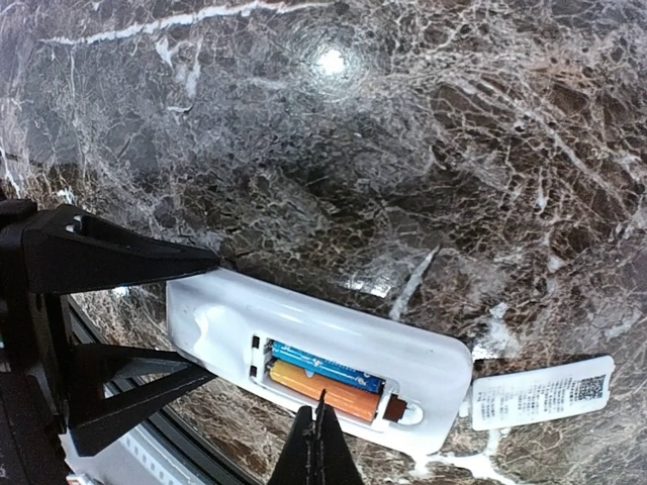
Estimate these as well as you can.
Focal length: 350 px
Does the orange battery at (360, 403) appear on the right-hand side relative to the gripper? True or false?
True.

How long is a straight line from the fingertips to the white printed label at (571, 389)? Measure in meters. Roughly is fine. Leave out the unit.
0.09

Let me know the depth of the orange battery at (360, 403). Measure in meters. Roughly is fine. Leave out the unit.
0.11

